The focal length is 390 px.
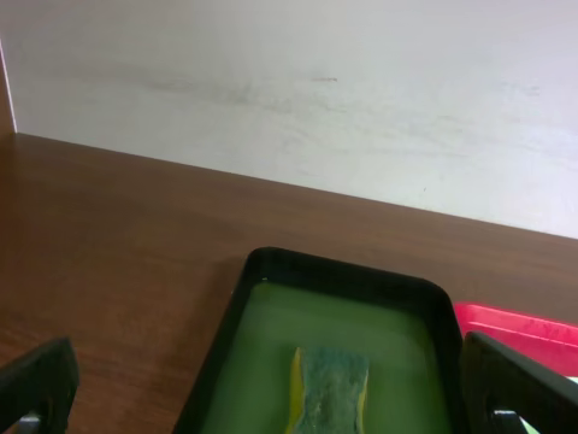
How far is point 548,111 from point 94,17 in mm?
657

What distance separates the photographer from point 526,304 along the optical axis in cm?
43.7

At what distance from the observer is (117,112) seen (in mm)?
630

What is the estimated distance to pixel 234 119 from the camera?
0.608 m

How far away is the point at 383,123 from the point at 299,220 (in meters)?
0.193

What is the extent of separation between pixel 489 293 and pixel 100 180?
20.60 inches

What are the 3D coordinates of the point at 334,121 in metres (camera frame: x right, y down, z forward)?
(0.066, -0.142, 0.586)

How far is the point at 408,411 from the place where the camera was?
0.287 m

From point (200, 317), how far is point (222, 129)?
35.9 centimetres

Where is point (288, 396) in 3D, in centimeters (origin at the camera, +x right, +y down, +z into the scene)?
(-0.1, 12.9, 28.2)

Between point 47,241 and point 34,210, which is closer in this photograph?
point 47,241

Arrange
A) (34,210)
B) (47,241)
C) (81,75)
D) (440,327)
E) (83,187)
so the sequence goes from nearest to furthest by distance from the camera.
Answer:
(440,327)
(47,241)
(34,210)
(83,187)
(81,75)

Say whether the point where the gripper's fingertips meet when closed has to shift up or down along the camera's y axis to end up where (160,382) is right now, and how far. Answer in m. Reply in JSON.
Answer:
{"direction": "down", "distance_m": 0.086}

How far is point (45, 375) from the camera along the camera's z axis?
3.18 inches

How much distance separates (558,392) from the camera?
6.9 centimetres

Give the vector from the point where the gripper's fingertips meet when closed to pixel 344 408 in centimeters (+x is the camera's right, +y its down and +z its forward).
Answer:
(4.1, 8.9, 15.8)

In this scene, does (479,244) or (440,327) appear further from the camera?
(479,244)

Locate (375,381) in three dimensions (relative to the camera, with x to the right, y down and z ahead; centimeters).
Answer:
(6.7, 12.8, 30.6)

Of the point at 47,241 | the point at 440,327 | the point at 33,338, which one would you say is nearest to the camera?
the point at 33,338

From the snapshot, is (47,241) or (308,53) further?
(308,53)

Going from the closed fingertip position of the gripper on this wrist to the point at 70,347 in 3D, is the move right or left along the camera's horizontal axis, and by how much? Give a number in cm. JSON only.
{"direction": "left", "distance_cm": 4.8}

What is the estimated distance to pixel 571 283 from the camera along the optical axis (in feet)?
1.611

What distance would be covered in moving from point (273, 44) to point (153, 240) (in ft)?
1.053

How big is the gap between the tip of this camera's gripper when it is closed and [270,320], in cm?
25.9

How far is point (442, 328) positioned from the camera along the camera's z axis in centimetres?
35.1

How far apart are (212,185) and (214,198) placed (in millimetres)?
49

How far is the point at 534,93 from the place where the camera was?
1.741 feet
